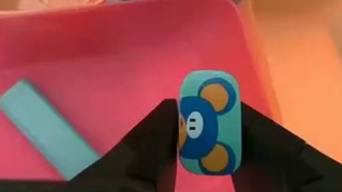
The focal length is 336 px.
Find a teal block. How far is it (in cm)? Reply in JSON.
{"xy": [209, 123], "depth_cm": 8.5}
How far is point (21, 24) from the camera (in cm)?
18.2
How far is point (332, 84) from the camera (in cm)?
28.4
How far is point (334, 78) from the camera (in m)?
0.29
